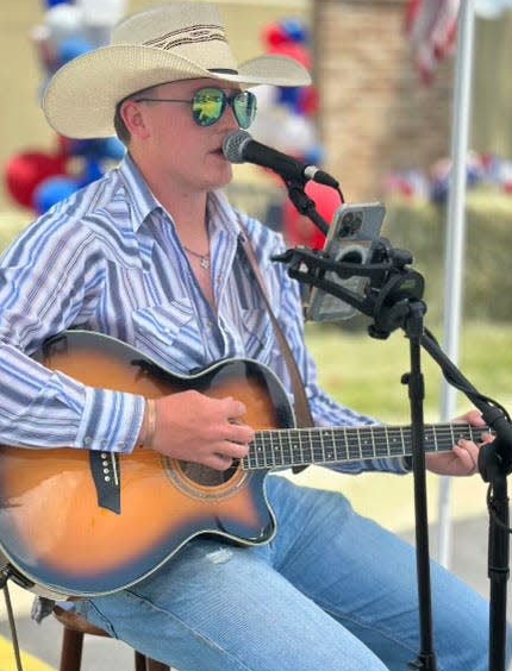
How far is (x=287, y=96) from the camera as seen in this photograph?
370 inches

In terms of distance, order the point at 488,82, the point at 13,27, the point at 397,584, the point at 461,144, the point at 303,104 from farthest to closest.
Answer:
the point at 488,82 > the point at 13,27 > the point at 303,104 > the point at 461,144 > the point at 397,584

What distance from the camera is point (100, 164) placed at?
281 inches

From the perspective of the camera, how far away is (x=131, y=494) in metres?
2.34

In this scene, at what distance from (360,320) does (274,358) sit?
7.27 metres

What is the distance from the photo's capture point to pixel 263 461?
244cm

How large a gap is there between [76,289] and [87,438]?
305 millimetres

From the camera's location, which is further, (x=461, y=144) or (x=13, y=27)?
(x=13, y=27)

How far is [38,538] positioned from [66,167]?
5480 mm

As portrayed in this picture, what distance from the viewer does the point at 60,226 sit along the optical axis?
2.44 meters

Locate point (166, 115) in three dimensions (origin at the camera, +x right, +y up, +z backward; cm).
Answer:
(-19, 45, -259)

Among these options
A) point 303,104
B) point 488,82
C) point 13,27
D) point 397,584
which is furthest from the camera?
point 488,82

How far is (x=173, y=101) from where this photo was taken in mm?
2573

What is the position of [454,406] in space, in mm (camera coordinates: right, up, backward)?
(597, -214, -3768)

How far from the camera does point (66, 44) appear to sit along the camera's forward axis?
6.86 metres

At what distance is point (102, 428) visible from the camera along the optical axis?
2.29 meters

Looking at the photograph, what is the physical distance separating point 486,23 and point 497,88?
0.76m

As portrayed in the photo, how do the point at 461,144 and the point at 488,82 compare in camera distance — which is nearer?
the point at 461,144

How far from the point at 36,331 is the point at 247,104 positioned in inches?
26.2

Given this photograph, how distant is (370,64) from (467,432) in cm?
1085

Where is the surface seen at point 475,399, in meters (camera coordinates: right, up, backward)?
(0.38, -0.11, -2.16)

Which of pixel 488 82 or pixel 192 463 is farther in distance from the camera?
pixel 488 82

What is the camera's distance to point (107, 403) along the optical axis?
2.30m
